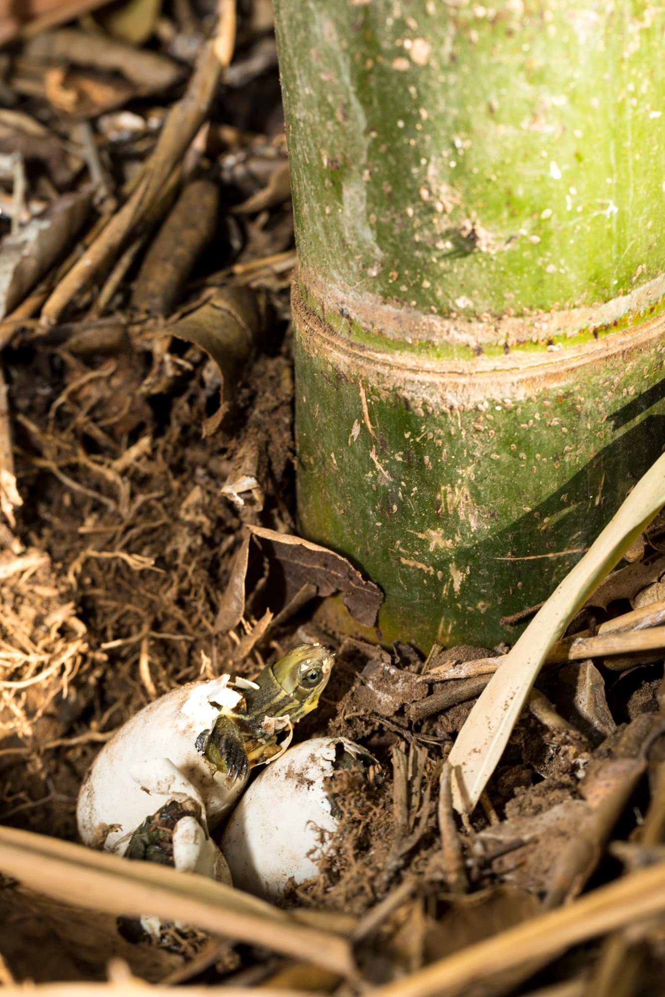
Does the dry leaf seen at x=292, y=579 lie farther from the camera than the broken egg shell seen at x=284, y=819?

yes

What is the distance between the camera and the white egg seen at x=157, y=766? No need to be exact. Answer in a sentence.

The depth is 8 inches.

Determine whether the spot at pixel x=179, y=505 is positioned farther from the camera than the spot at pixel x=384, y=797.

yes

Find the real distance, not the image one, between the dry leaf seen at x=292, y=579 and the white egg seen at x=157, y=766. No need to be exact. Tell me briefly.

Just about 2 inches.

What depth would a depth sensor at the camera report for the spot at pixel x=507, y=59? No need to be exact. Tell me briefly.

7 inches from the camera.

